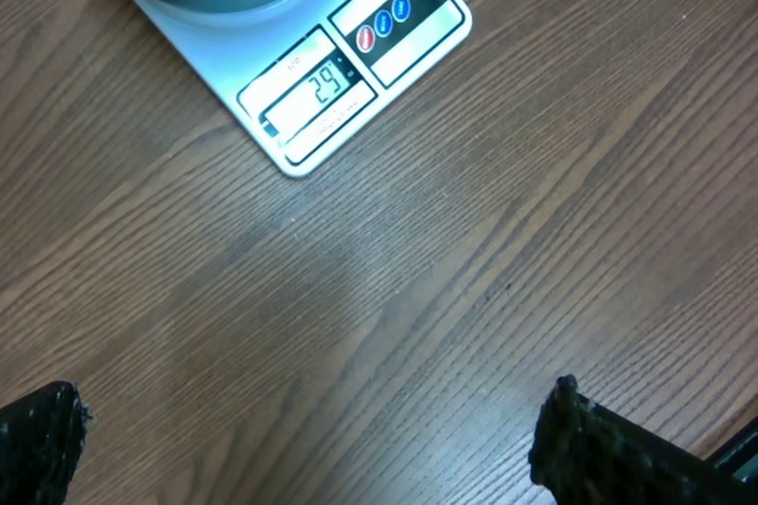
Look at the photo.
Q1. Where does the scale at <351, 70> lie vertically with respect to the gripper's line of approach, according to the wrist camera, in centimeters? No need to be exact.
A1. up: 4 centimeters

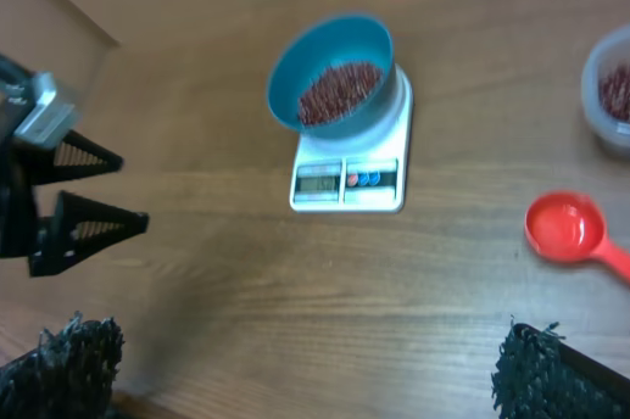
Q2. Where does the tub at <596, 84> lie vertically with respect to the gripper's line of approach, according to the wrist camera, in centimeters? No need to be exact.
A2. up: 2 centimeters

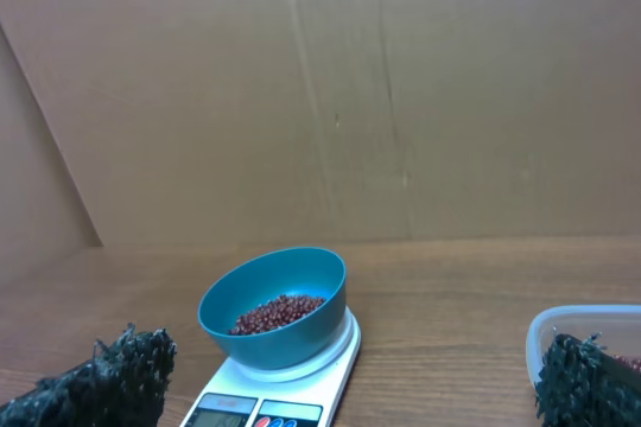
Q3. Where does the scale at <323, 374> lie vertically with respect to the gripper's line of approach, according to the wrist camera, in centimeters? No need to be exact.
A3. down: 25 centimeters

